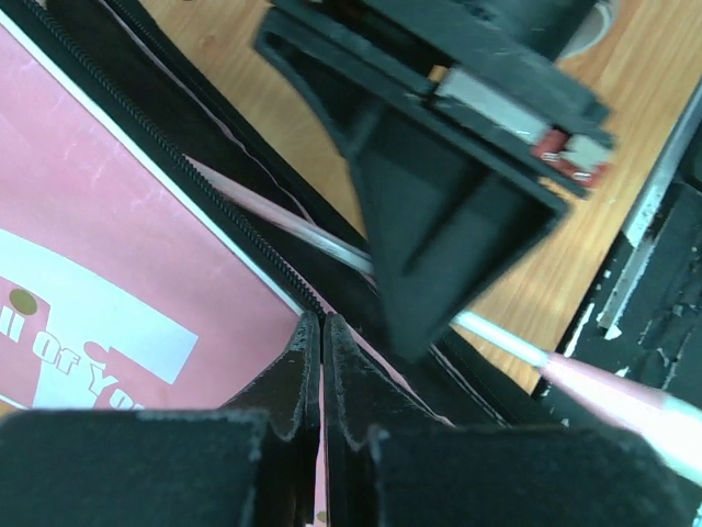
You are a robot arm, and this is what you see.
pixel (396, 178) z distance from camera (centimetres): 14.8
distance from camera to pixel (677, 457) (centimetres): 15.7
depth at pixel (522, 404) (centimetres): 27.4
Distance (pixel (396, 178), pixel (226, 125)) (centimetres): 14.2
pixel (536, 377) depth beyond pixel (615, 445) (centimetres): 24.4
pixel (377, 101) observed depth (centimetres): 13.3
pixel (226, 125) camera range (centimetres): 25.4
